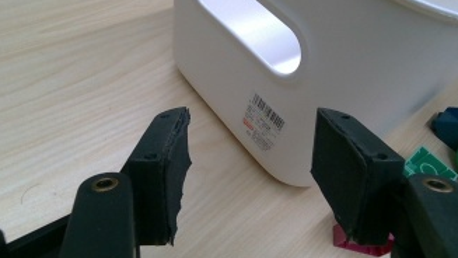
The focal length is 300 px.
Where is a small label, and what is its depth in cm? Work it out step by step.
Pixel: (262, 121)
Endpoints: (247, 109), (276, 138)
Size in the image = √((276 − 247)² + (138 − 109)²) = 41 px
True size ≈ 2.5 cm
Depth = focal length × true size ÷ size in the image = 300 × 2.5 ÷ 41 = 18.3 cm
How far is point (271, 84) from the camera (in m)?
0.159
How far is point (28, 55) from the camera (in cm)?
24.3
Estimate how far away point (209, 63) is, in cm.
20.1
